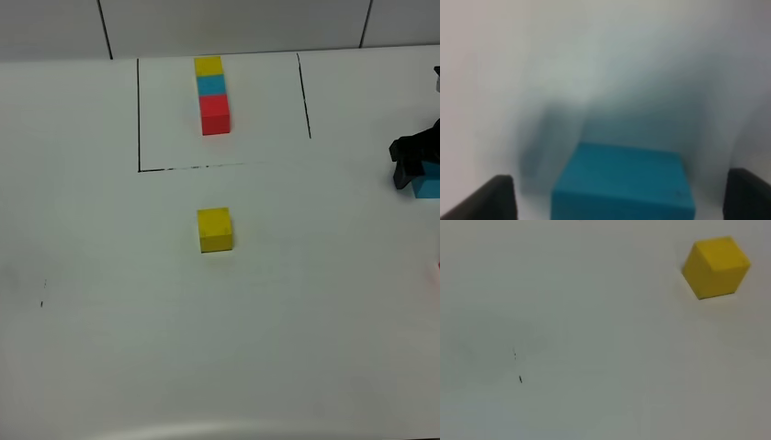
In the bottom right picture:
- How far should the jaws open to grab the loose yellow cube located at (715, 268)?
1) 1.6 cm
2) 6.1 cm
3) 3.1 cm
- 2
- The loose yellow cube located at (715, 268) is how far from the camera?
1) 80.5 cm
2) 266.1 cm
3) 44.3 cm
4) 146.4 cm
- 3
